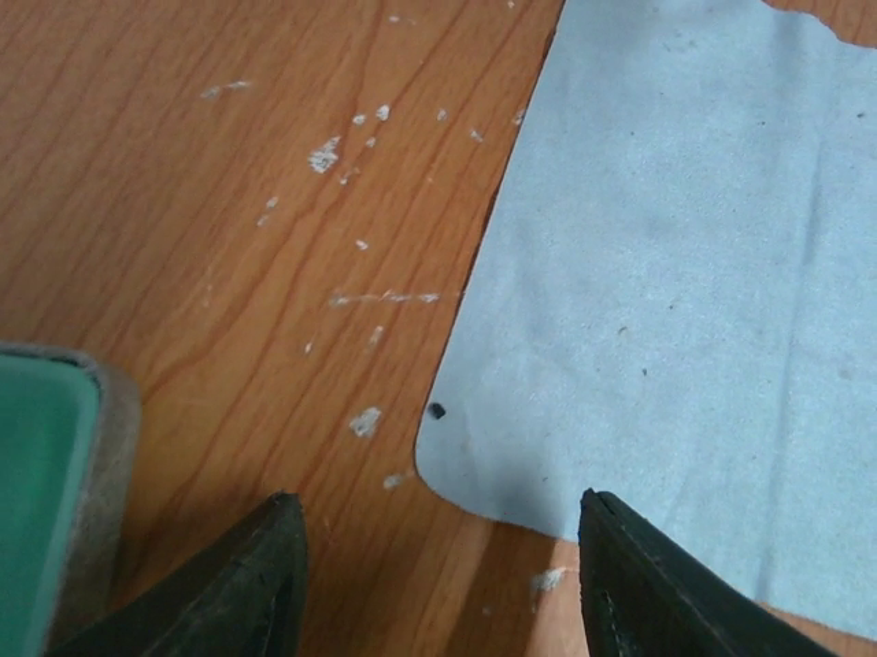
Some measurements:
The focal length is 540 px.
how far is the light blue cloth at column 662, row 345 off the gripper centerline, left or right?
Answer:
48 mm right
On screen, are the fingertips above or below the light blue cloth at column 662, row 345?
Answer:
below
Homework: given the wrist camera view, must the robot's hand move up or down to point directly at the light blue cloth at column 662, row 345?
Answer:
up
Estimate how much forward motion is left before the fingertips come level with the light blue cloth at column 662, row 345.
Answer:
around 32 mm
